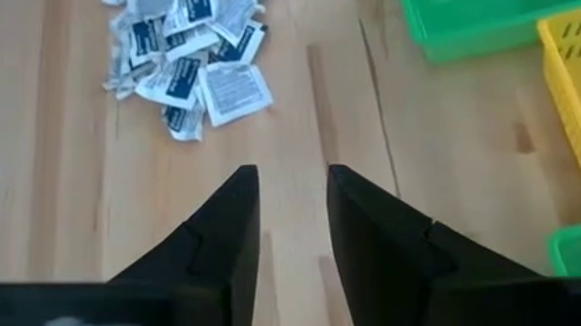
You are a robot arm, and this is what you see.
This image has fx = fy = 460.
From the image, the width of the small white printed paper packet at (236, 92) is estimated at 1.9 in.
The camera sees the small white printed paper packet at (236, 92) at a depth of 13.8 in.
